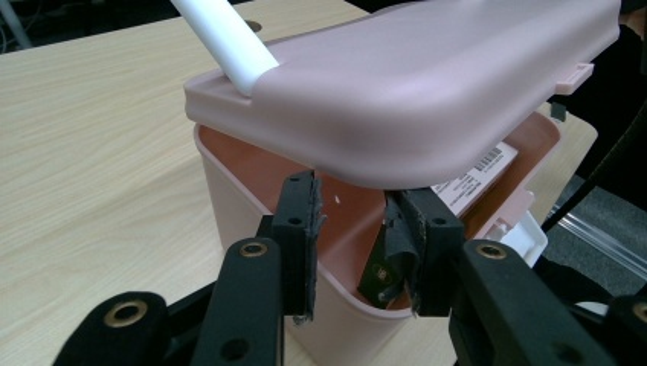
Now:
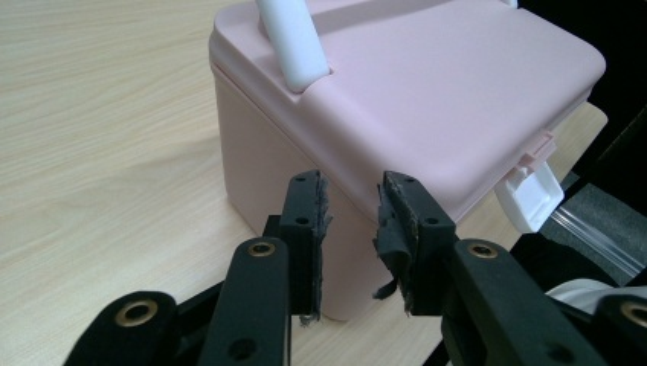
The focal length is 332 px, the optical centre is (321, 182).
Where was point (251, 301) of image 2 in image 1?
on the gripper
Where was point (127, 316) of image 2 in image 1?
on the gripper
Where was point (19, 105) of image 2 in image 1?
[19, 170]
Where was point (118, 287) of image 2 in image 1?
hidden
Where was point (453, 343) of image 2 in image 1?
on the gripper
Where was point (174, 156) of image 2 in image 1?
[170, 210]
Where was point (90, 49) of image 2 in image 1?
[86, 105]
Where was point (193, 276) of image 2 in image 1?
hidden
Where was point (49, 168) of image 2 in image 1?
[49, 232]
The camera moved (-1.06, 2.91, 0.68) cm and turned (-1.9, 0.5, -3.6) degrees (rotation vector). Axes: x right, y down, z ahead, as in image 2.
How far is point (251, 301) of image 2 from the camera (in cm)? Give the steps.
In image 1: it moves with the camera, so can't triangulate
Depth ≈ 5.8 cm
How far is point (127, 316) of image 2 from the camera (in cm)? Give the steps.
In image 1: it moves with the camera, so can't triangulate
Depth ≈ 5.9 cm
